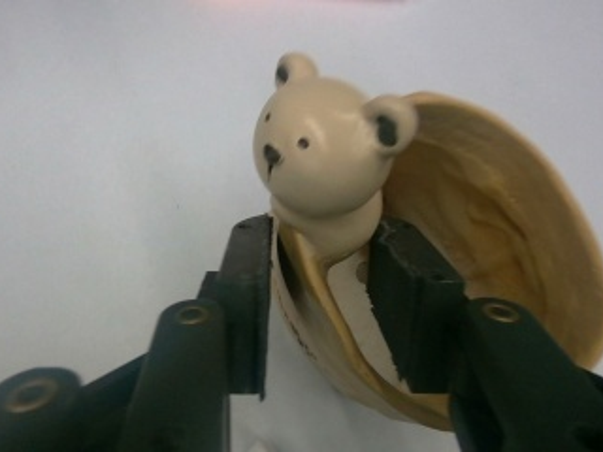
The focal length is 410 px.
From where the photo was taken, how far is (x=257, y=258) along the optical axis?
8.3 cm

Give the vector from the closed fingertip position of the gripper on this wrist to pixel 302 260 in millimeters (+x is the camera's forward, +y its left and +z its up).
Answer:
(-39, 4, 0)

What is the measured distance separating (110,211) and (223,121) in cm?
6.3

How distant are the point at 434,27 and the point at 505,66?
0.132 ft

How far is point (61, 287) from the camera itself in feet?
0.511

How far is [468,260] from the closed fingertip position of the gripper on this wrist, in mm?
46

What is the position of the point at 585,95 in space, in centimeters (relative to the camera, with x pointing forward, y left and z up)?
(20.2, -13.7, 6.3)

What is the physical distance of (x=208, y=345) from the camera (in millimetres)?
61

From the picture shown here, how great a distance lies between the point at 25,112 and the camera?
0.584 feet

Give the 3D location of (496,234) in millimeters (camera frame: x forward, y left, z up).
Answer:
(99, -46, -2)

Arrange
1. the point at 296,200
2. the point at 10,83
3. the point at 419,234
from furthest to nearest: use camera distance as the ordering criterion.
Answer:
the point at 10,83
the point at 419,234
the point at 296,200

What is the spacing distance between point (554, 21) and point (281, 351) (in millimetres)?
215

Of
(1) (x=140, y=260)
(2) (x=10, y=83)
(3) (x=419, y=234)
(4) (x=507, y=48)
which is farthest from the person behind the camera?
(4) (x=507, y=48)

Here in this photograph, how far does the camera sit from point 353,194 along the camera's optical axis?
0.062 m

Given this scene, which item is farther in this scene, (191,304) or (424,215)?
(424,215)

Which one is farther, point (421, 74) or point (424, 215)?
point (421, 74)

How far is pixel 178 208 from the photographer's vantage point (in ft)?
0.555

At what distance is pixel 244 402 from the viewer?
0.148m

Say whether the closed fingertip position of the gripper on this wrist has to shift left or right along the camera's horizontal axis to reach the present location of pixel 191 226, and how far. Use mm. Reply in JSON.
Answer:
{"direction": "left", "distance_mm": 49}

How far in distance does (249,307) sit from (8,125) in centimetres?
16.9

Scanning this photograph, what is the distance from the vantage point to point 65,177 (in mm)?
170

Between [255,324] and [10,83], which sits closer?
[255,324]

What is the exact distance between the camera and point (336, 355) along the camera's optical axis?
3.04 inches

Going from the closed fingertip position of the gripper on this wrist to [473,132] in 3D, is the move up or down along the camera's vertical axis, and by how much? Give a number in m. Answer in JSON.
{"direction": "up", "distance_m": 0.026}

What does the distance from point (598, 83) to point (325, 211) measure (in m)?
0.211

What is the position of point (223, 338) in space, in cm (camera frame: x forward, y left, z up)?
(6.4, 1.2, -1.8)

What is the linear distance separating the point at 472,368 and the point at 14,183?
7.29 inches
